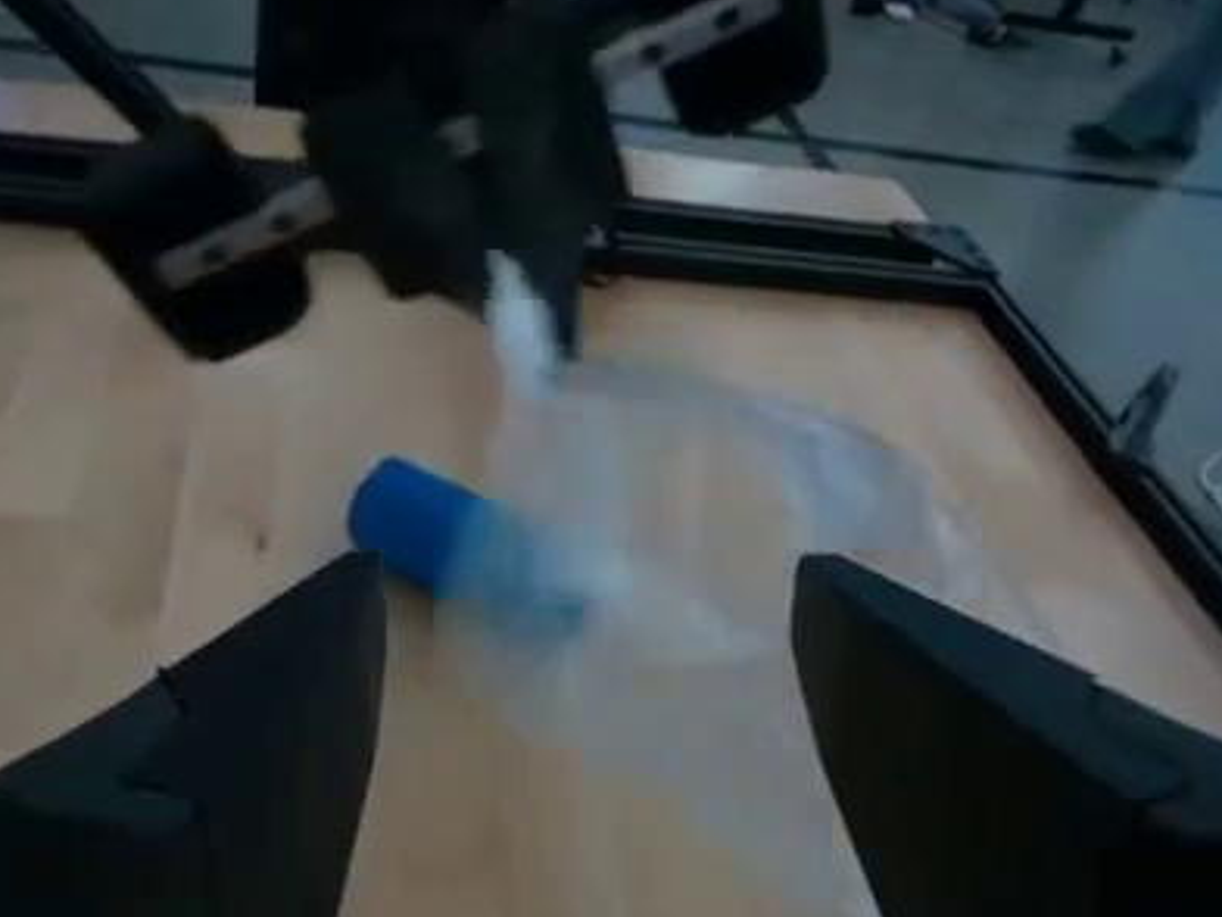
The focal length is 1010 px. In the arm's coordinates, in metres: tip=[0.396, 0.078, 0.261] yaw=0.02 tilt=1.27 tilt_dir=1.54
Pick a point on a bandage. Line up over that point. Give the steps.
Bandage: pixel (437, 528)
Where the gripper would land: below the image
Error right in the image ≈ 0.000 m
Error up in the image ≈ 0.228 m
Image right, in the arm's axes = (cos(yaw), sin(yaw)) = (cos(0.02), sin(0.02)) = (1.000, 0.020)
Image up, in the arm's axes = (-sin(yaw), cos(yaw)) = (-0.020, 1.000)
Move = error right * image right + error up * image up = 0.000 * (1.000, 0.020) + 0.228 * (-0.020, 1.000) = (-0.005, 0.228) m
Goal = tip + move = (0.396, 0.078) + (-0.005, 0.228) = (0.391, 0.306) m
Distance to move = sqrt((-0.005)^2 + 0.228^2) = 0.228 m
Lined up to begin with (within 0.02 m)? 0.228 >= 0.02, so no
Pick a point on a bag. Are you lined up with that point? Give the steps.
Bag: pixel (734, 491)
Where the gripper would land: below the image
Error right in the image ≈ 0.153 m
Error up in the image ≈ 0.312 m
Image right, in the arm's axes = (cos(yaw), sin(yaw)) = (cos(0.02), sin(0.02)) = (1.000, 0.020)
Image up, in the arm's axes = (-sin(yaw), cos(yaw)) = (-0.020, 1.000)
Move = error right * image right + error up * image up = 0.153 * (1.000, 0.020) + 0.312 * (-0.020, 1.000) = (0.147, 0.315) m
Goal = tip + move = (0.396, 0.078) + (0.147, 0.315) = (0.543, 0.393) m
Distance to move = sqrt(0.147^2 + 0.315^2) = 0.348 m
Lined up (within 0.02 m)? 0.348 >= 0.02, so no
